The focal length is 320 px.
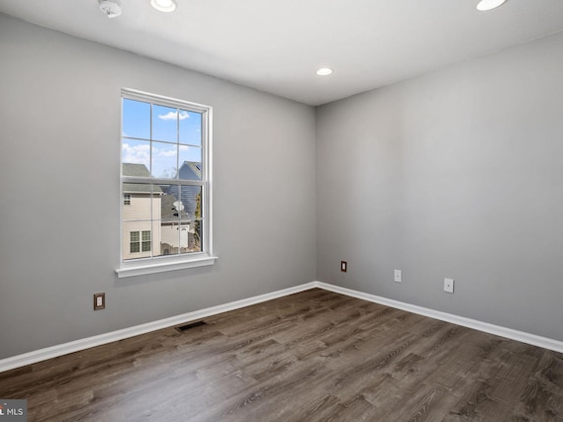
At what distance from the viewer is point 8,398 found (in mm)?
1867

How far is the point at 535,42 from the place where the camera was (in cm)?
263

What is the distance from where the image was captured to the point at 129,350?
8.18 feet

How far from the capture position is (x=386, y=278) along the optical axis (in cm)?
364

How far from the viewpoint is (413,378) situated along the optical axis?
2.15 m

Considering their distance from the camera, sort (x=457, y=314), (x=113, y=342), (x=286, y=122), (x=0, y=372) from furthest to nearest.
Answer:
(x=286, y=122) > (x=457, y=314) > (x=113, y=342) > (x=0, y=372)

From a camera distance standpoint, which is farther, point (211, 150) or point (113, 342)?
point (211, 150)

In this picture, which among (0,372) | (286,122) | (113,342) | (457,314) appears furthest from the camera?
(286,122)

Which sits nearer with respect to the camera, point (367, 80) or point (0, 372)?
point (0, 372)

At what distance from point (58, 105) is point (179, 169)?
3.56 ft

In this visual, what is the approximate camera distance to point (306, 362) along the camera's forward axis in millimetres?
2344

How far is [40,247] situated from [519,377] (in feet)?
11.3

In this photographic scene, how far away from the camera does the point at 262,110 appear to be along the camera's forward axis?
12.3 ft

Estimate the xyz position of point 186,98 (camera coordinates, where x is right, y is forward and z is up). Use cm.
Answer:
(-92, 310, 109)

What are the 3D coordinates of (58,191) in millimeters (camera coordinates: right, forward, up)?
(-1677, 2404, 149)

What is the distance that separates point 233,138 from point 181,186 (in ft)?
2.50

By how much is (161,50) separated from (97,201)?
54.2 inches

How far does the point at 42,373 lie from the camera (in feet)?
7.04

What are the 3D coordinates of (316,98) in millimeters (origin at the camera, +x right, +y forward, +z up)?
(427, 4029, 1400)

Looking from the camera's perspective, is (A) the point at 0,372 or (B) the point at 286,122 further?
(B) the point at 286,122

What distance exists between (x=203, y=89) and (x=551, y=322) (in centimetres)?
364

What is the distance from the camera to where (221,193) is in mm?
3386

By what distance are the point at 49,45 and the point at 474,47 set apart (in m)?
3.36
